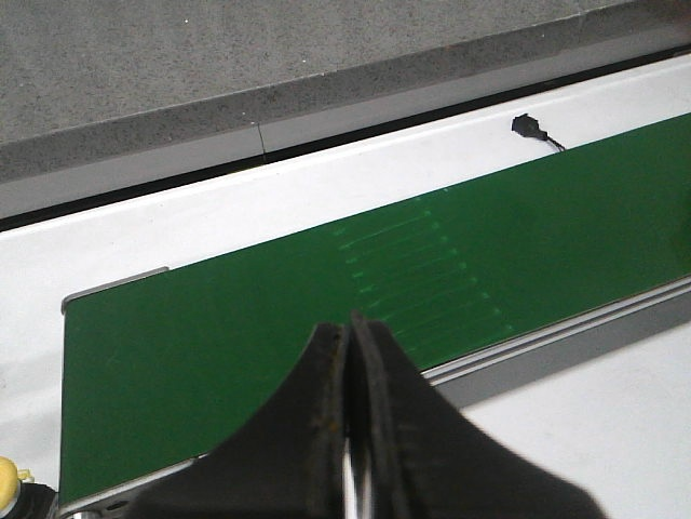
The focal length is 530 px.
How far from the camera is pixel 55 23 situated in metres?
0.658

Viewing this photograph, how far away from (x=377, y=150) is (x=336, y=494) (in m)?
0.540

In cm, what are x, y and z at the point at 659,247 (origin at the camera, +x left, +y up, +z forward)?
(-22.3, -0.8, 38.1)

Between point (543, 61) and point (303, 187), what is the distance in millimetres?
320

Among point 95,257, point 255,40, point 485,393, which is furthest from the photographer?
point 255,40

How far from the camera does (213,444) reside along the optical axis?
308 millimetres

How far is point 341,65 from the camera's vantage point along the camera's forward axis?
53.9 centimetres

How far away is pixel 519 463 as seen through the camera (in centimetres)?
6.6

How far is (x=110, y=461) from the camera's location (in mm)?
307

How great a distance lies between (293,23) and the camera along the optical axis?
61.2 centimetres

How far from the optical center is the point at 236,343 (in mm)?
354

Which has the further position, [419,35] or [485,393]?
[419,35]

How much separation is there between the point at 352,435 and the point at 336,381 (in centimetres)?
2.7

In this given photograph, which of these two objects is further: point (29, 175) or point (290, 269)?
point (29, 175)

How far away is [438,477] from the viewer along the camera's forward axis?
6.2 centimetres

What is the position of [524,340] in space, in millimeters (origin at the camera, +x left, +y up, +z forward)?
(-114, -67, 342)

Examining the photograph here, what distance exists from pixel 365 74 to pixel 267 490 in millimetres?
524
